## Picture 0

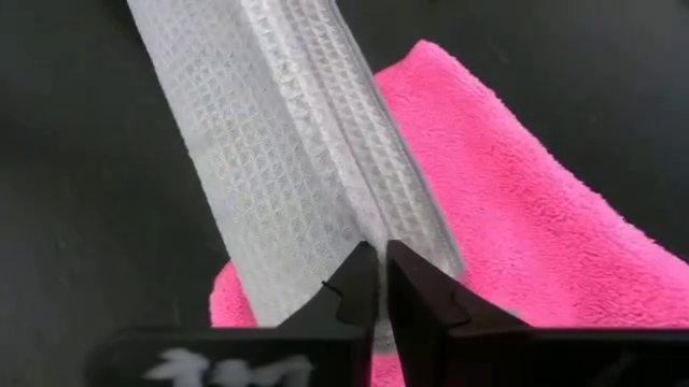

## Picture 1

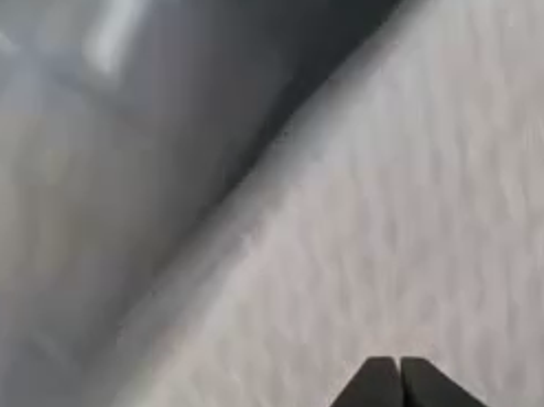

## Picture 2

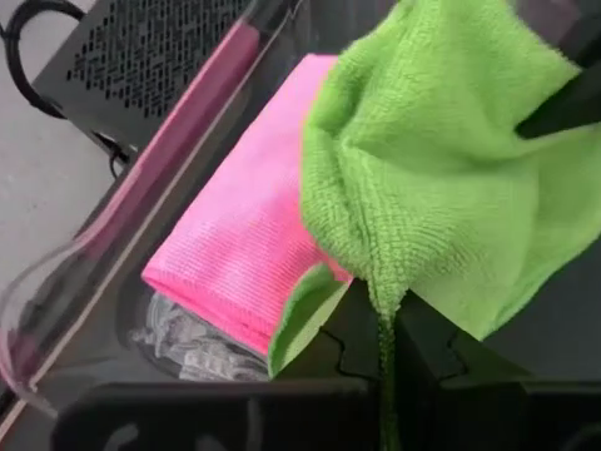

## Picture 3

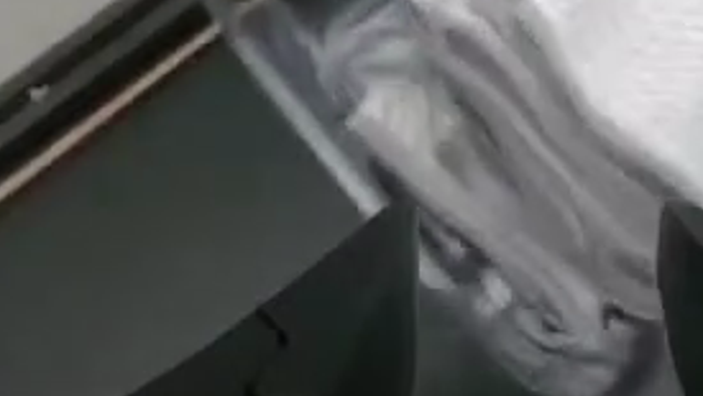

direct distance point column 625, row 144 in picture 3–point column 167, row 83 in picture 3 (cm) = 16.3
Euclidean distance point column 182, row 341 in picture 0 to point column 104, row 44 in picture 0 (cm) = 24.4
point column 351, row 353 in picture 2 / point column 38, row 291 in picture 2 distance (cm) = 24.0
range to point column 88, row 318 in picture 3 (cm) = 28.7
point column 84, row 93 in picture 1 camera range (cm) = 20.5
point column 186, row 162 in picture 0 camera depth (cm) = 19.2
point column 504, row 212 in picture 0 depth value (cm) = 16.1
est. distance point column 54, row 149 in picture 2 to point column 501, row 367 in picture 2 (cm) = 132.9
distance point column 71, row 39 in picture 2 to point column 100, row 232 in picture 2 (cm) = 50.6
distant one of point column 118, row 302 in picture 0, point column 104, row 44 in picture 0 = point column 104, row 44 in picture 0
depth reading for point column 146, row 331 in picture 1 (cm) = 17.8
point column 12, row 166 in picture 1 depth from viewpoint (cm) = 21.6
